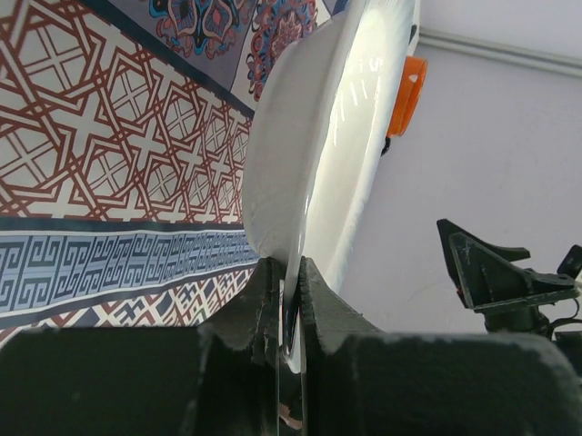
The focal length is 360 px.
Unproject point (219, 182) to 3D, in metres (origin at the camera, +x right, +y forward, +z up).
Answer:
(-0.053, 0.261, 0.029)

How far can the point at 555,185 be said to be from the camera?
2.527 feet

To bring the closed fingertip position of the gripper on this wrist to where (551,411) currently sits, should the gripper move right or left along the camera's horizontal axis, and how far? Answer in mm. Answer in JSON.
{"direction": "right", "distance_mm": 21}

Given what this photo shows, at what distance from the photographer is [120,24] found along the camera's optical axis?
146 millimetres

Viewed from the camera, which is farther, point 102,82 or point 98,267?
point 98,267

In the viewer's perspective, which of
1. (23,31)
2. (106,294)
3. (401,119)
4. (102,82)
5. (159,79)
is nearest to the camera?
(23,31)

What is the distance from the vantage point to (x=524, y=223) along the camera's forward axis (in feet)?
2.584

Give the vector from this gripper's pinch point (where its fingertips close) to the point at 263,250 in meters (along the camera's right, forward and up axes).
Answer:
(-0.011, -0.007, 0.007)

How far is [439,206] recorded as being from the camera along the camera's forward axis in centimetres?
84.0

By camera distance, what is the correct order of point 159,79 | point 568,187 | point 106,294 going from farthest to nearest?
point 568,187 > point 106,294 > point 159,79

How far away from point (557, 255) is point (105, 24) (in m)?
0.914

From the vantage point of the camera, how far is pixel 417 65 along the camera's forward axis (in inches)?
15.40

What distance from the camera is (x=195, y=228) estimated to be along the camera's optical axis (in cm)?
25.4

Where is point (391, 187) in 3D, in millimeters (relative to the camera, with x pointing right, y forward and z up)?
(244, 868, 83)

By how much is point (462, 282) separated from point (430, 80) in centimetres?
62.8

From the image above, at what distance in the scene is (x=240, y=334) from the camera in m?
0.071

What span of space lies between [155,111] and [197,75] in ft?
0.116

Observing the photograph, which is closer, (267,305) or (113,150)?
(267,305)

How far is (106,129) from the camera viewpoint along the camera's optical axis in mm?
158

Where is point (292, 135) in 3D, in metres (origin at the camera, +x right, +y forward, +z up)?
(0.000, 0.126, 0.030)

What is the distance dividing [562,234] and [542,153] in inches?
7.15

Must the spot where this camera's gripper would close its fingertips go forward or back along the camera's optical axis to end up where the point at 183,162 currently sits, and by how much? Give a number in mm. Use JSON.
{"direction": "forward", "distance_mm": 64}

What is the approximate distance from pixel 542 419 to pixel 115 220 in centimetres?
19.0

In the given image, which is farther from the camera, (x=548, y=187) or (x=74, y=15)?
(x=548, y=187)

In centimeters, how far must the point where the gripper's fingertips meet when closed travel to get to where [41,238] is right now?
10.7

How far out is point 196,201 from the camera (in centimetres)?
24.4

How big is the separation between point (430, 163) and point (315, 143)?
804 mm
